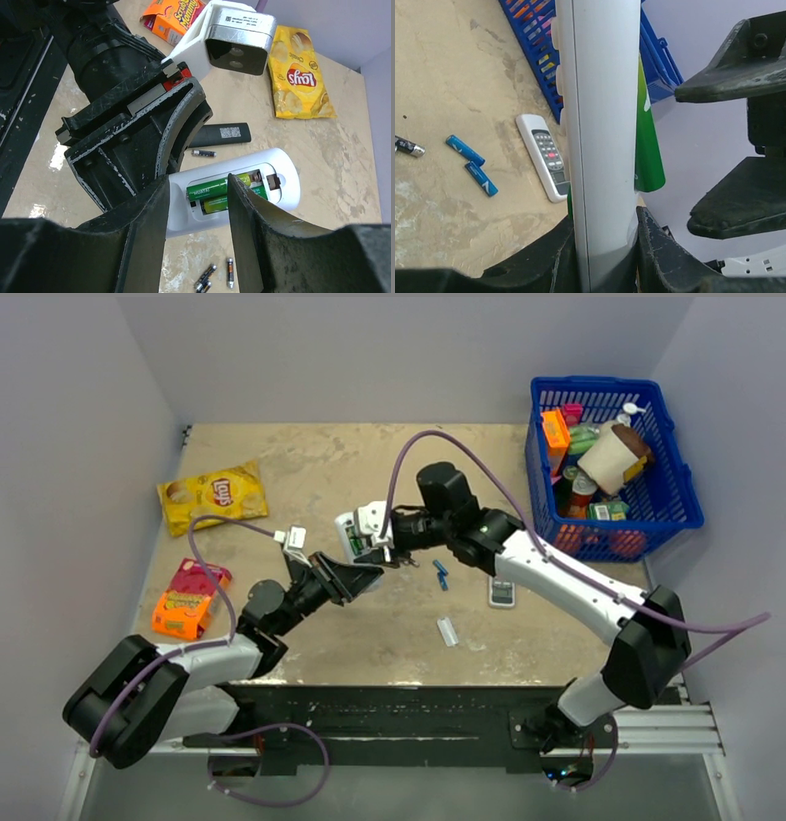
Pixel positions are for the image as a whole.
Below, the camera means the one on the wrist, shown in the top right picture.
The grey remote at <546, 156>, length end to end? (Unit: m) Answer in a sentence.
End to end, the grey remote at <546, 156> spans about 0.134 metres.
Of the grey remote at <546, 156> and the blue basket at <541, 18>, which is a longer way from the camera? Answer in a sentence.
Of the pair the grey remote at <546, 156> and the blue basket at <541, 18>, the one farther out is the blue basket.
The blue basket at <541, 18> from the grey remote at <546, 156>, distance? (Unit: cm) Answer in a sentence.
As the crow flies, the blue basket at <541, 18> to the grey remote at <546, 156> is 24.8 centimetres.
